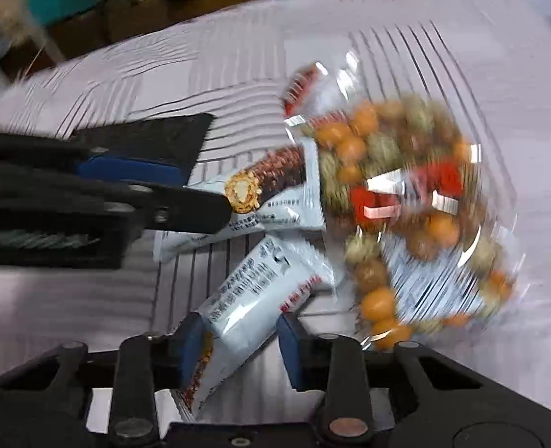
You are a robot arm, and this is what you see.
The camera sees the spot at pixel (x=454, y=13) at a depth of 279 millimetres.
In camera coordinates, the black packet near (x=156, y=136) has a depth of 250 millimetres.
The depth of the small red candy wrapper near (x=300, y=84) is 215 millimetres.
